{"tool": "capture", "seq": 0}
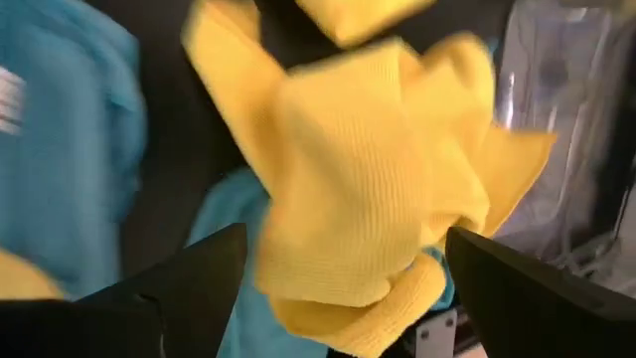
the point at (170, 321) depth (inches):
2.3
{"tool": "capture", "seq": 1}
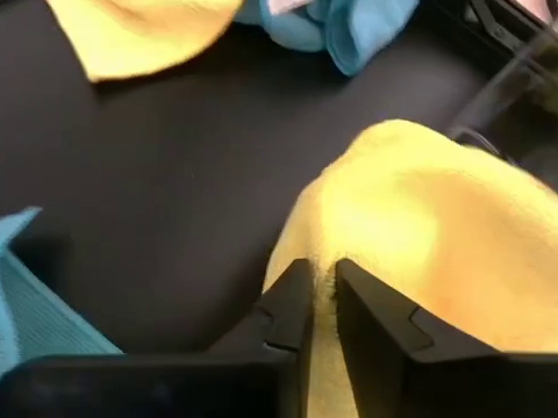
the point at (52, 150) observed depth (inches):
8.4
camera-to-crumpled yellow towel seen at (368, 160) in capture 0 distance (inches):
5.0
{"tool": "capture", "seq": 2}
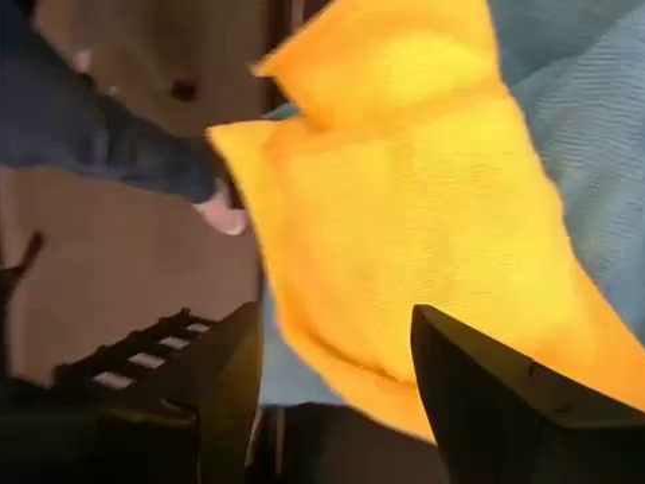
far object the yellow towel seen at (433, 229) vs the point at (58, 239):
point at (58, 239)
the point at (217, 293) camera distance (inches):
45.1
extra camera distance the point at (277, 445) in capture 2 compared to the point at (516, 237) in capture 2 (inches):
5.7
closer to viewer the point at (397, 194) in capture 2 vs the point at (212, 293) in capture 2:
point at (397, 194) in capture 2
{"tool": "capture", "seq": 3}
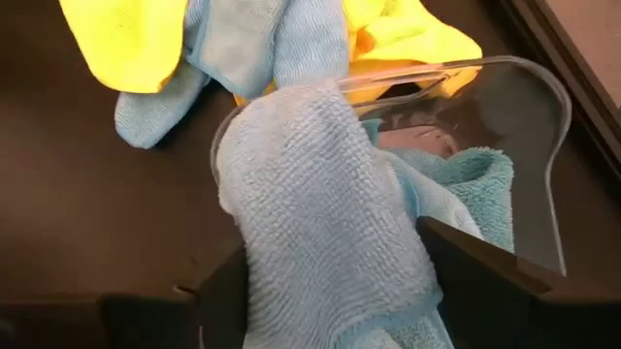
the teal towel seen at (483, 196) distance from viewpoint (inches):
6.2
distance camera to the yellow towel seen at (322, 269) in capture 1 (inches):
3.9
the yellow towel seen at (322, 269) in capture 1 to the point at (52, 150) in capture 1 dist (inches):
7.3
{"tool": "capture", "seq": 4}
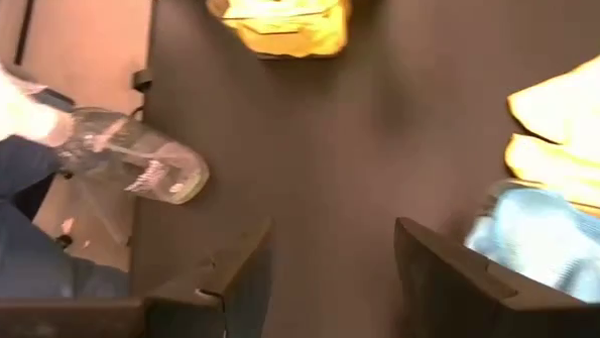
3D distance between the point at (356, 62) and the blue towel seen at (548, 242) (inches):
12.3
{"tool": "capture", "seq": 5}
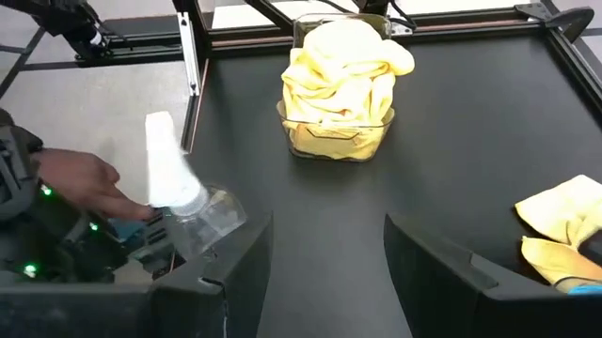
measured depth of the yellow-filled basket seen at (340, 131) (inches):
16.7
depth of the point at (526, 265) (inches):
16.1
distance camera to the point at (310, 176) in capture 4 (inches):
17.0
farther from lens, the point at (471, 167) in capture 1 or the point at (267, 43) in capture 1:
point at (267, 43) in capture 1
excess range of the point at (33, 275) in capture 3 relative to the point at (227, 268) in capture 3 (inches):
7.9
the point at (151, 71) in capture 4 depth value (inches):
21.6
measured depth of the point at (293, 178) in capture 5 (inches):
19.5
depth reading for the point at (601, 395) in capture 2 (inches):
2.6
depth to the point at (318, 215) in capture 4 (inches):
16.4
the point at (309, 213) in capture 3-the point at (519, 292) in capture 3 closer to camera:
point at (519, 292) in capture 3
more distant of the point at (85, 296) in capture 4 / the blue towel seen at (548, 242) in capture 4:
point at (85, 296) in capture 4
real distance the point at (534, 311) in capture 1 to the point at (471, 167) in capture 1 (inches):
2.1
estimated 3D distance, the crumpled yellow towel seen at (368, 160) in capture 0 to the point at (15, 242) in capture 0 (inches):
5.9
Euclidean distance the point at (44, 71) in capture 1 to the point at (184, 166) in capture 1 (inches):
4.0
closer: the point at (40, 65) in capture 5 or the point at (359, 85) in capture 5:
point at (359, 85) in capture 5
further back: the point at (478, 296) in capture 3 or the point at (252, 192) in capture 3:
point at (252, 192) in capture 3
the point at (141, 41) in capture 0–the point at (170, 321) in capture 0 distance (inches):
6.2
